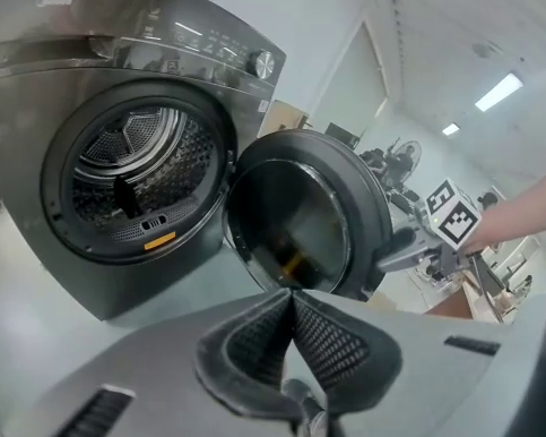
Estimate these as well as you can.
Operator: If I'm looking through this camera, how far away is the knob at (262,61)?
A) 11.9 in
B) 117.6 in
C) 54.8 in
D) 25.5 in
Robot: A)
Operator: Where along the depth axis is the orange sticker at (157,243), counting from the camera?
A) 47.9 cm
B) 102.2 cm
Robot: A)
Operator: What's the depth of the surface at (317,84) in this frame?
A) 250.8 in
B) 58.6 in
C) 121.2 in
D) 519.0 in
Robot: B)
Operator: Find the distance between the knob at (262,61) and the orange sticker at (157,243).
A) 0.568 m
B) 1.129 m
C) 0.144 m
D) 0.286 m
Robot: A)
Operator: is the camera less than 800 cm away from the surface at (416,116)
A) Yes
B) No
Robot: A)
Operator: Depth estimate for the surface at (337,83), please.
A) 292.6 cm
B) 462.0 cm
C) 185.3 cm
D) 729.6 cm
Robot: C)
